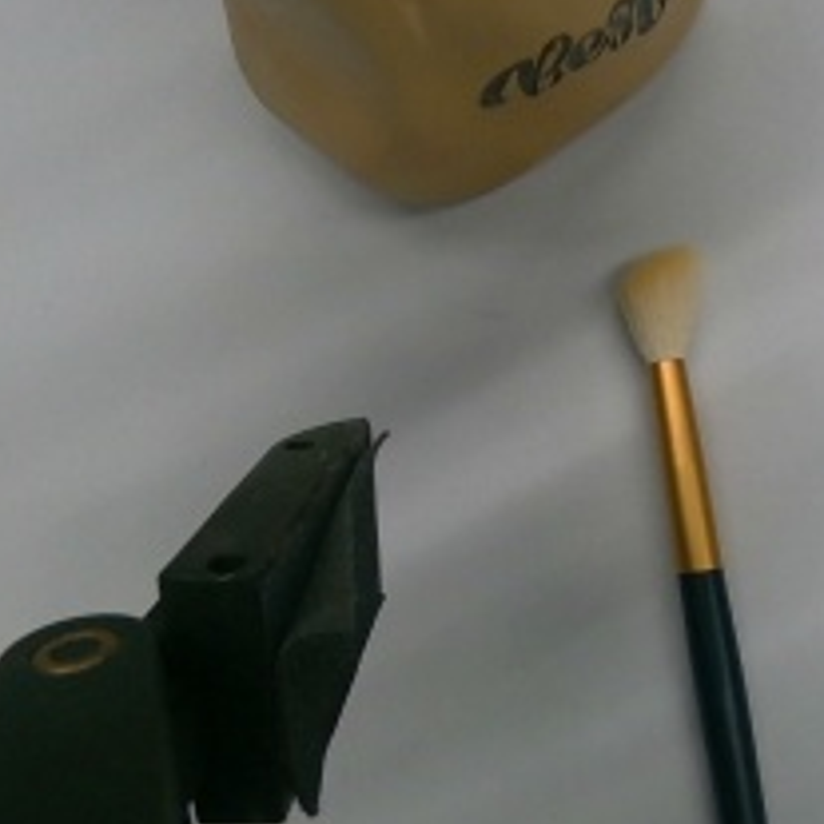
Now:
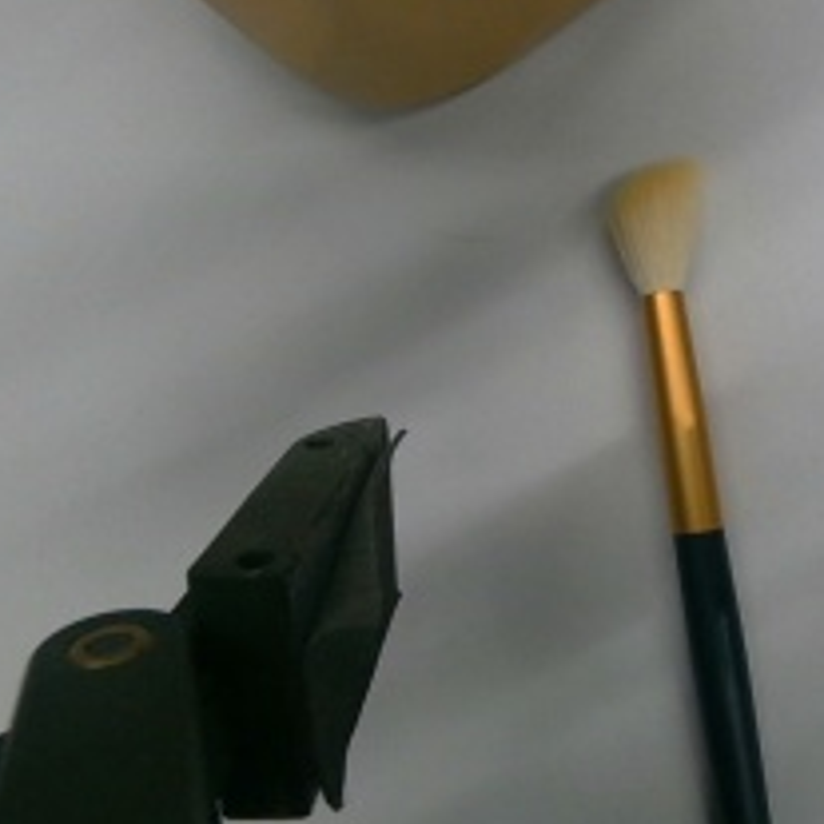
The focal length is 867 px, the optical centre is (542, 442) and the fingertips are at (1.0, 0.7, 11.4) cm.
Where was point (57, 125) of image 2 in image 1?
[139, 219]
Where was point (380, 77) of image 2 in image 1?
[422, 178]
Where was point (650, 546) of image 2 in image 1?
[656, 584]
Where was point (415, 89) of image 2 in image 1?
[451, 187]
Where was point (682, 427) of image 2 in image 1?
[685, 480]
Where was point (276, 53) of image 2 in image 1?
[334, 157]
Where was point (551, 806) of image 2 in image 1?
[553, 821]
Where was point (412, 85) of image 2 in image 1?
[448, 183]
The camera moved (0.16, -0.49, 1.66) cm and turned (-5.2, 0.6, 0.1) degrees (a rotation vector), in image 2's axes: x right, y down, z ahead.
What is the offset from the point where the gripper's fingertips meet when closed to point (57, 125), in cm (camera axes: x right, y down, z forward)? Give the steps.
Match in image 1: (139, 219)
Lens distortion: small
With the camera's turn undone = (139, 219) rotated by (5.2, -0.6, -0.1) degrees = (116, 132)
Disparity in x = 116 − 57 = 59 px
Pixels from centre = 116 − 542 = -426 px
Depth = (focal length × move right − pixels from centre × move ahead) / disparity = (867 × 0.16 − (-426) × 1.66) / 59 = (138.72 − (-707.16)) / 59 = 845.88 / 59 = 14.3 cm
Right of the camera = (x − centre x) × depth / focal length = (57 − 542) × 14.3 / 867 = -8.0 cm
Down from the camera = (y − centre y) × depth / focal length = (125 − 442) × 14.3 / 867 = -5.2 cm
Offset = (right, down, depth) − fingertips = (-8.0, -5.2, 14.3) − (1.0, 0.7, 11.4) = (-9.0, -5.9, 2.9) cm
Between the fingers? no
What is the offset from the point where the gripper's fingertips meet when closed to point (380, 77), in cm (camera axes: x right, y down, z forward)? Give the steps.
Match in image 1: (422, 178)
Lens distortion: small
With the camera's turn undone = (422, 178) rotated by (5.2, -0.6, -0.1) degrees = (408, 89)
Disparity in x = 408 − 380 = 28 px
Pixels from centre = 408 − 542 = -134 px
Depth = (focal length × move right − pixels from centre × move ahead) / disparity = (867 × 0.16 − (-134) × 1.66) / 28 = (138.72 − (-222.44)) / 28 = 361.16 / 28 = 12.9 cm
Right of the camera = (x − centre x) × depth / focal length = (380 − 542) × 12.9 / 867 = -2.4 cm
Down from the camera = (y − centre y) × depth / focal length = (77 − 442) × 12.9 / 867 = -5.4 cm
Offset = (right, down, depth) − fingertips = (-2.4, -5.4, 12.9) − (1.0, 0.7, 11.4) = (-3.4, -6.1, 1.5) cm
Between the fingers? no
